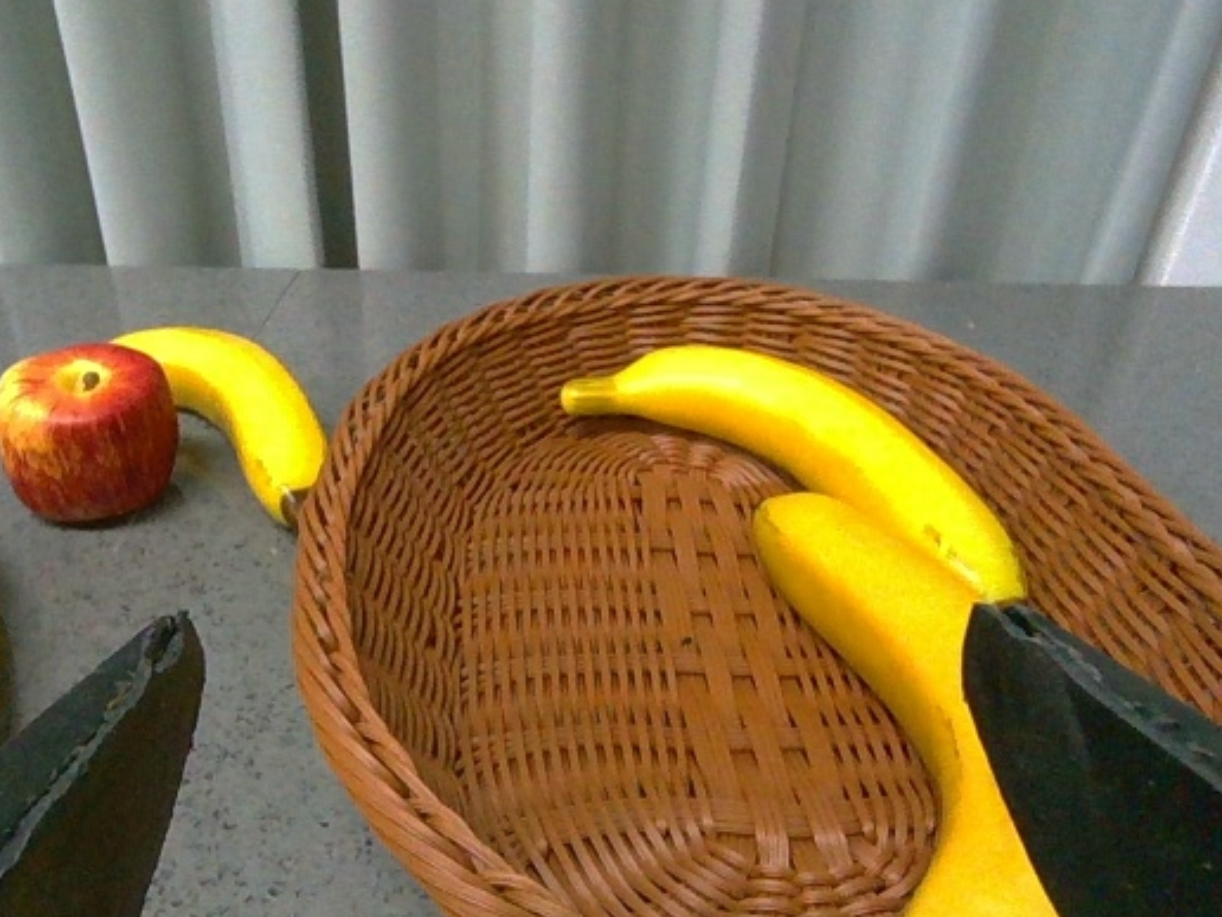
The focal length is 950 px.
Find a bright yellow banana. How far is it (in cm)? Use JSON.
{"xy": [751, 399], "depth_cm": 38.6}
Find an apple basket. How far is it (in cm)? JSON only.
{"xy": [631, 776], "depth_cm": 26.5}
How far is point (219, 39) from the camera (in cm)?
60.2
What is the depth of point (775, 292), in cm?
41.8
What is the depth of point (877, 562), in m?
0.294
